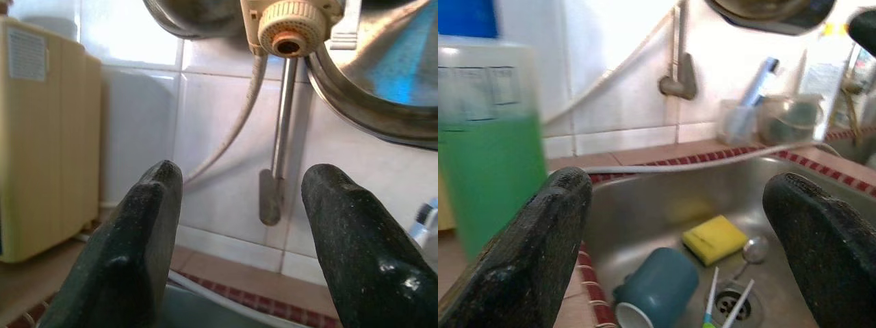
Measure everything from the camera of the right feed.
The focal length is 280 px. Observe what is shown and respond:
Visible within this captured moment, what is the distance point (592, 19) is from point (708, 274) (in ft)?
1.358

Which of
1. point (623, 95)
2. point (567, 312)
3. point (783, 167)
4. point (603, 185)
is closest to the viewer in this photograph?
point (567, 312)

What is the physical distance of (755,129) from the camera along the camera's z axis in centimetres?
52.7

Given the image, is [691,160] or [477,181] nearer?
[477,181]

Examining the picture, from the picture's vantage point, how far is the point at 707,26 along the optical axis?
46.5cm

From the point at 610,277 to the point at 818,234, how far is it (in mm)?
353

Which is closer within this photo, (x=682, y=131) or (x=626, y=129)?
(x=626, y=129)

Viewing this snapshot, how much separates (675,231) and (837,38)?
1.549 feet

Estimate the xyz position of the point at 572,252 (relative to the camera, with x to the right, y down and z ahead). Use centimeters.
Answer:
(-2.6, 2.7, 8.4)

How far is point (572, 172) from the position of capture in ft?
0.311

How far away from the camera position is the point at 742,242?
1.558 ft

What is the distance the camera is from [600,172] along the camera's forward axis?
38.5cm

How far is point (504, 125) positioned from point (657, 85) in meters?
0.346

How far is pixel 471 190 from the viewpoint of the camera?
151 millimetres

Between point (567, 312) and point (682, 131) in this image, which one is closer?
point (567, 312)

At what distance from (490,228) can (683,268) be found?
246 millimetres

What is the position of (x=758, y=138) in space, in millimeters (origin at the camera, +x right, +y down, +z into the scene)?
(196, -47, 538)

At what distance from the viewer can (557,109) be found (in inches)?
15.64

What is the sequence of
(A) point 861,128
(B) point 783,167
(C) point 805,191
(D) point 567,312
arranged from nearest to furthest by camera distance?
(C) point 805,191 → (D) point 567,312 → (B) point 783,167 → (A) point 861,128

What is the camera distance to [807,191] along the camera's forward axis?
0.272 feet

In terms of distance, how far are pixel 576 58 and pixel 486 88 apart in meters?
0.278

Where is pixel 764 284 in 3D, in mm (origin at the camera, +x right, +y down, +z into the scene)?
(165, 189, 424)

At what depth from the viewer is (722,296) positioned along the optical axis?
401 millimetres
